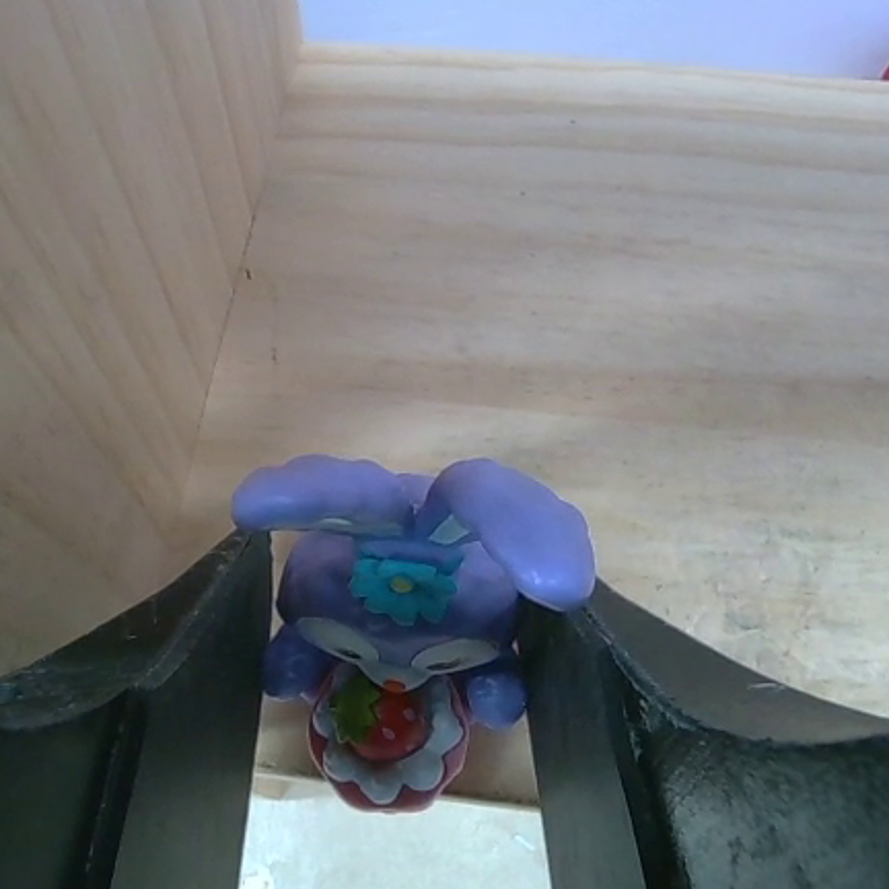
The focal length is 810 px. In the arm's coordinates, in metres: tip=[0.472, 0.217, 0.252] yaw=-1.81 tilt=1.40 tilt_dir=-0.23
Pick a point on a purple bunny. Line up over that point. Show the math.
Purple bunny: pixel (410, 569)
Where the gripper would land: (393, 546)
Gap right in the picture: about 0.004 m
Gap up in the picture: about -0.015 m
Picture right, in the arm's axes = (cos(yaw), sin(yaw)) = (cos(-1.81), sin(-1.81)) = (-0.237, -0.972)
Picture up, in the arm's axes = (-sin(yaw), cos(yaw)) = (0.972, -0.237)
Move = gap right * picture right + gap up * picture up = 0.004 * (-0.237, -0.972) + (-0.015) * (0.972, -0.237) = (-0.016, 0.000) m
Goal = tip + move = (0.472, 0.217) + (-0.016, 0.000) = (0.456, 0.217) m
Distance to move = sqrt((-0.016)^2 + 0.000^2) = 0.016 m
Lined up to begin with (within 0.02 m)? 0.016 < 0.02, so yes
